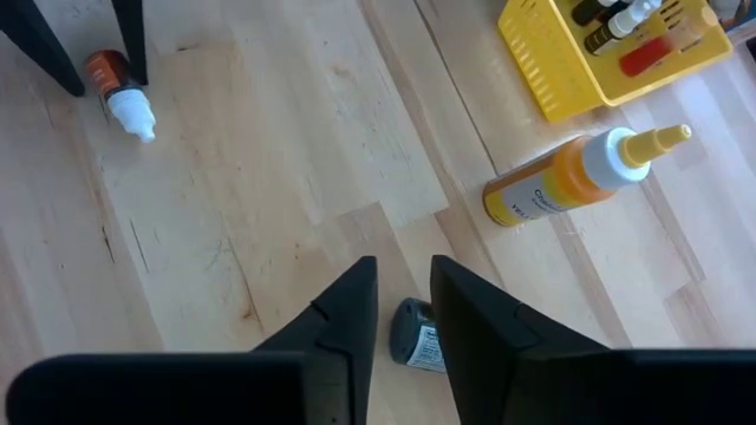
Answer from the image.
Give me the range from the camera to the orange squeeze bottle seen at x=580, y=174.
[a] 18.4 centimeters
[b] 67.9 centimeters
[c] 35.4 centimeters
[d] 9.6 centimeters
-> [a]
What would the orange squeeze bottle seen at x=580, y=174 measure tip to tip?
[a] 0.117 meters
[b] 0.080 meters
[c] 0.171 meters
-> [a]
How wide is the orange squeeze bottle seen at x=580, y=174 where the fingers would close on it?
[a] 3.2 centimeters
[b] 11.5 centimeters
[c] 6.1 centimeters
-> [a]
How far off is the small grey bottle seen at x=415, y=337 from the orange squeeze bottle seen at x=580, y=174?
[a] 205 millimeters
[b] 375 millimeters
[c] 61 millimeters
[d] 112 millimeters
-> [d]
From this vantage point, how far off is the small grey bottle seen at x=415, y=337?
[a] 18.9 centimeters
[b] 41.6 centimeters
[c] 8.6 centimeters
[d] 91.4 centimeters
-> [a]
